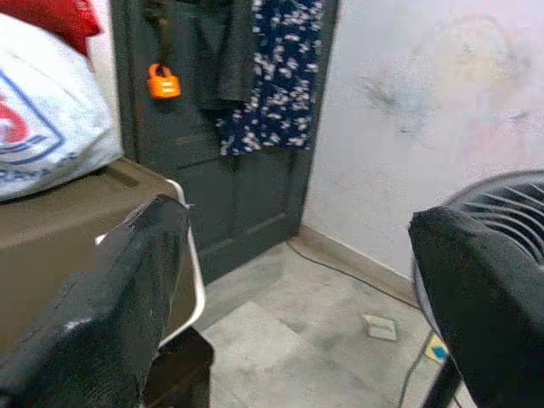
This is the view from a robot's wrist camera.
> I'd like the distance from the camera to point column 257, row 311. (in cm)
Somewhere near 119.0 centimetres.
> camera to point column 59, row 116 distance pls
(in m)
The depth is 0.419 metres.
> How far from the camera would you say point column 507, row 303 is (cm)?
About 6.3 centimetres from the camera.
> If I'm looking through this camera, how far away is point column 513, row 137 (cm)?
That's 102.2 centimetres.
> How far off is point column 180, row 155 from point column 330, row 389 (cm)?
My estimate is 79.2 centimetres.
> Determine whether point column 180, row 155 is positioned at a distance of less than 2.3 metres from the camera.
Yes.
